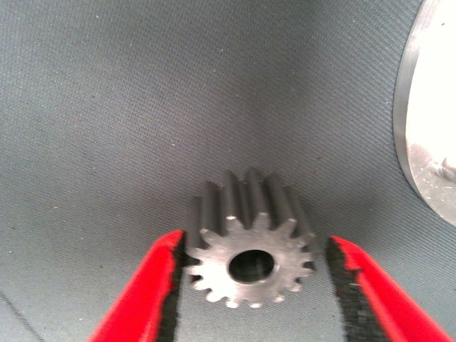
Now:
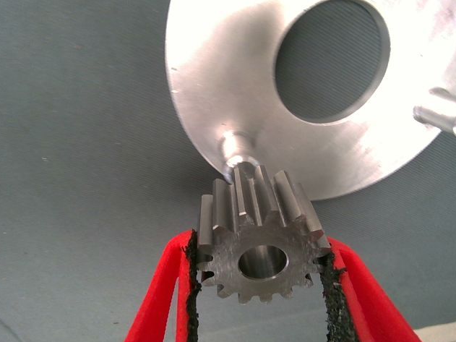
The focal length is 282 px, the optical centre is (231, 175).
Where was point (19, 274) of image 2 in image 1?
[85, 292]
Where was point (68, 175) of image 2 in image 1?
[197, 171]
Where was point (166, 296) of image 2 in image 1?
on the gripper
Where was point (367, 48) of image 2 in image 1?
out of view
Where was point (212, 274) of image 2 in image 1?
on the gripper
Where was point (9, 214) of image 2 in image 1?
[95, 216]
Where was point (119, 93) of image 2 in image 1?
[321, 59]
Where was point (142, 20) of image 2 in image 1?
out of view
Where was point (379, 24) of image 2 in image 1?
out of view
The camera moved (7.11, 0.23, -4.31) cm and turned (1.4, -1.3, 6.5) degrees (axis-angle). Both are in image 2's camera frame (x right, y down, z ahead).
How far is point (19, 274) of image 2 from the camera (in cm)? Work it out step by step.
Match in image 1: (85, 292)
Lens distortion: small
Without the rotation = (85, 292) rotated by (-1.4, 1.3, -6.5) degrees = (106, 314)
Shift in x = 106 − 19 = 87 px
Pixels from centre = 106 − 231 = -125 px
Depth = (focal length × move right − pixels from centre × move ahead) / shift = (282 × 7.11 − (-125) × (-4.31)) / 87 = (2005.02 − 538.75) / 87 = 1466.27 / 87 = 16.9 cm
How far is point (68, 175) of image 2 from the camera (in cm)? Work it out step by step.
Match in image 1: (197, 171)
Lens distortion: small
Without the rotation = (197, 171) rotated by (-1.4, 1.3, -6.5) degrees = (204, 181)
Shift in x = 204 − 68 = 136 px
Pixels from centre = 204 − 231 = -27 px
Depth = (focal length × move right − pixels from centre × move ahead) / shift = (282 × 7.11 − (-27) × (-4.31)) / 136 = (2005.02 − 116.37) / 136 = 1888.65 / 136 = 13.9 cm
